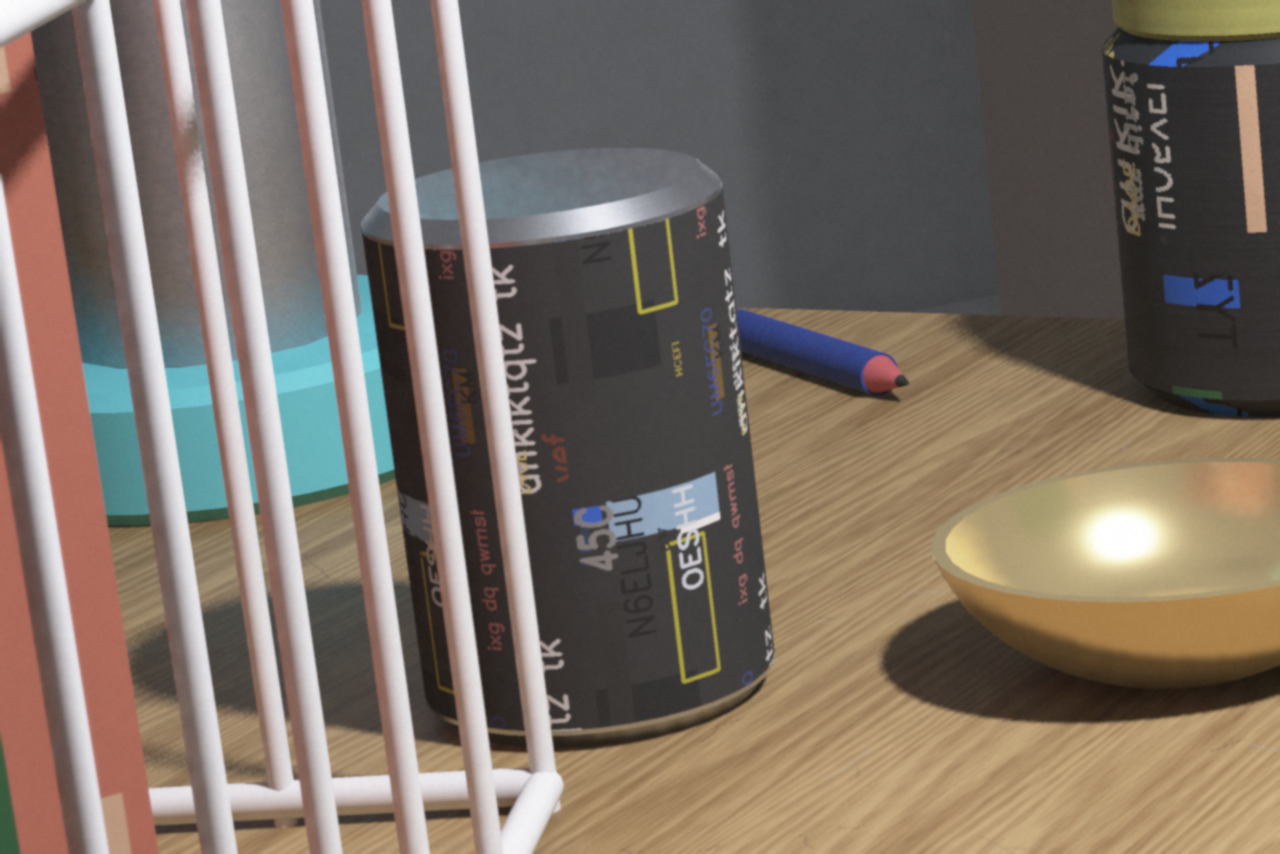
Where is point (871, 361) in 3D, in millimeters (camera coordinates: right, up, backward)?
(61, 17, -1023)

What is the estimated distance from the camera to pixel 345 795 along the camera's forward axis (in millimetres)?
751

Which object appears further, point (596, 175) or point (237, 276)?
point (596, 175)

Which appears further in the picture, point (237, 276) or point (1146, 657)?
point (1146, 657)

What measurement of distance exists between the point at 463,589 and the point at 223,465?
3.02 inches

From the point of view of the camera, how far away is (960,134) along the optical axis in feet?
14.119

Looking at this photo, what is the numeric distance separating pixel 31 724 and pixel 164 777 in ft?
0.804

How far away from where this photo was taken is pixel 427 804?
749mm

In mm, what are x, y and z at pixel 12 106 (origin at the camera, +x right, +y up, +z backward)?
(-87, 44, -534)

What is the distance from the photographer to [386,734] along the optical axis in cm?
63.6

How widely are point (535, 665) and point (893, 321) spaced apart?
0.386m

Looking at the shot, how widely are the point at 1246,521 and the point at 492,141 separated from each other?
10.943ft

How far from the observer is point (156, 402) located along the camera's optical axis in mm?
516

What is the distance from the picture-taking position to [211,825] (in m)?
0.531

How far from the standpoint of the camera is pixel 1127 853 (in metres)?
0.692

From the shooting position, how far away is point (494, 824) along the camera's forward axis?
0.694 meters
